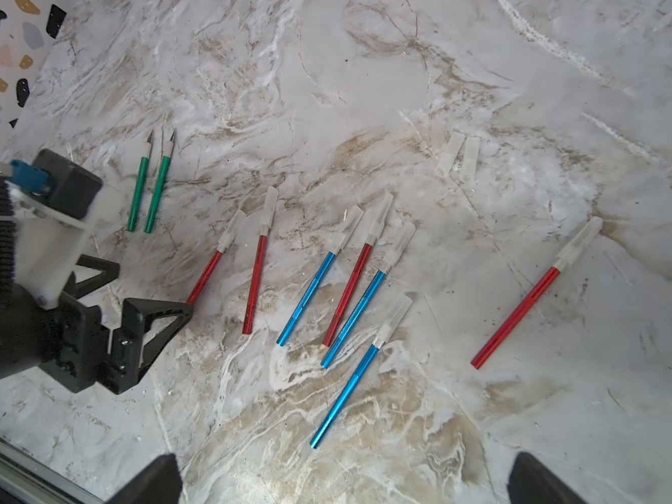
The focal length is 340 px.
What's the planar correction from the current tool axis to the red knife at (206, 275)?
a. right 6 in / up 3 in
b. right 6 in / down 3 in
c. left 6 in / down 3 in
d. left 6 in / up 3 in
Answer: c
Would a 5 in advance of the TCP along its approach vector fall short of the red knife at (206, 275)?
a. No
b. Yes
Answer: b
